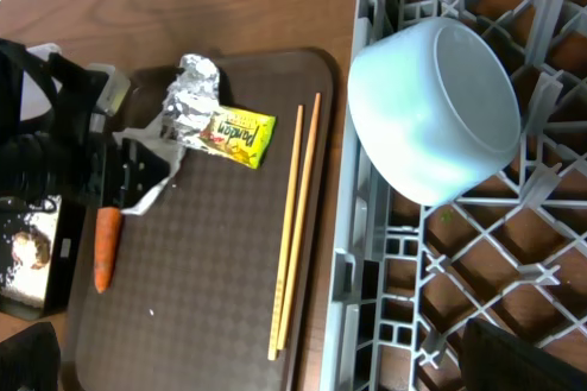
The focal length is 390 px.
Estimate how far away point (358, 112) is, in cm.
22.5
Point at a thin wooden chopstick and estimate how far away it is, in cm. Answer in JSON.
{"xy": [316, 107], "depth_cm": 36.5}
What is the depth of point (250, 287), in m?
0.371
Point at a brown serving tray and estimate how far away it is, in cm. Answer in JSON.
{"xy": [168, 367], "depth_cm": 40.1}
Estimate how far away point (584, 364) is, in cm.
24.9
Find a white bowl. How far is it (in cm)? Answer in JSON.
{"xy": [431, 95], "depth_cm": 20.1}
